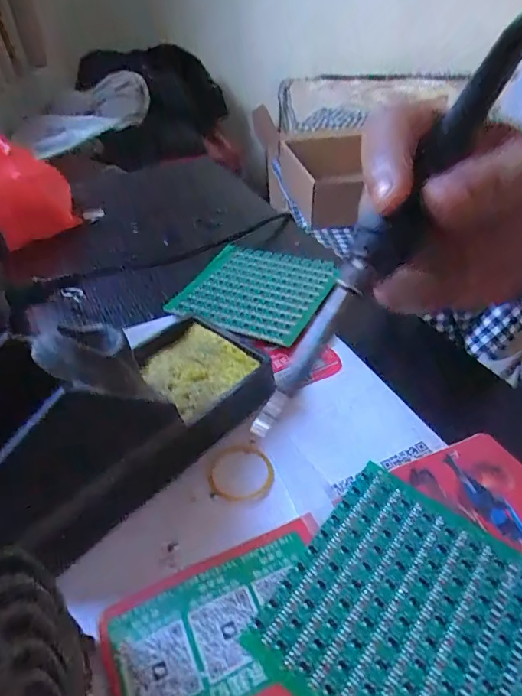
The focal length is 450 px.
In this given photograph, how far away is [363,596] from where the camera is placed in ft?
0.56

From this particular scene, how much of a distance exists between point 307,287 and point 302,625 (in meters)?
0.22

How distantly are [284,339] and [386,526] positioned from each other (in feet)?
0.43

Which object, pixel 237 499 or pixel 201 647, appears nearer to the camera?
pixel 201 647

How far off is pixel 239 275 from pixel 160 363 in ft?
0.39

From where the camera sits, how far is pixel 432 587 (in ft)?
0.57

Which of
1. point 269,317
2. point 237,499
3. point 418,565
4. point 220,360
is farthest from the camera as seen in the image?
point 269,317

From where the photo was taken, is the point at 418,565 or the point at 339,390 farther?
the point at 339,390

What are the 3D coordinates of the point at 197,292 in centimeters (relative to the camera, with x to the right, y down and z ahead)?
(-4.6, -4.1, 33.0)

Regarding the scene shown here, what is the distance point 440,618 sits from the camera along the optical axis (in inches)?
6.49

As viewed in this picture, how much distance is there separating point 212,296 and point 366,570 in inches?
8.20

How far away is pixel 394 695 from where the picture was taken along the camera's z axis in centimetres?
14.8

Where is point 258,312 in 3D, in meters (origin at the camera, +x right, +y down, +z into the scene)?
(-0.002, -0.024, 0.307)

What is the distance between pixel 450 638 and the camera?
0.16m

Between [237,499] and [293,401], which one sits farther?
[293,401]

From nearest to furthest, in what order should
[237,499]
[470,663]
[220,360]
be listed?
[470,663] → [237,499] → [220,360]

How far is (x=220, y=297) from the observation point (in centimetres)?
32.4

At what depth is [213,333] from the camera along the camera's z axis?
10.49 inches

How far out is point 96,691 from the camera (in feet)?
0.51

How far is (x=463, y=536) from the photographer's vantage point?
0.19 metres

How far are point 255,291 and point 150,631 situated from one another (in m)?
0.22

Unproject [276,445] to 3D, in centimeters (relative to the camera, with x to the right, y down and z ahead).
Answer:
(0.8, 5.1, 23.6)

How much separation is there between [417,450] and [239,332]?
0.13 meters
